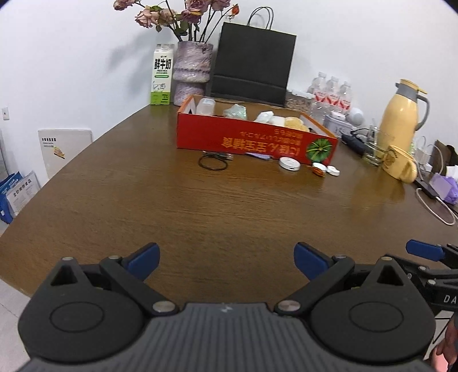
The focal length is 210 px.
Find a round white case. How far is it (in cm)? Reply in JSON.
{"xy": [289, 164], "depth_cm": 39.1}
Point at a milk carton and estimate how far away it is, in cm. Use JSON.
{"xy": [163, 74], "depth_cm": 64.9}
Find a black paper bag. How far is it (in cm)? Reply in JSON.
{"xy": [251, 67], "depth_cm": 62.4}
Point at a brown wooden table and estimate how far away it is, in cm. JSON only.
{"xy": [200, 217], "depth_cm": 25.0}
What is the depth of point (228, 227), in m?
0.24
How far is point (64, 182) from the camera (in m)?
0.26
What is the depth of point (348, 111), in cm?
74.0
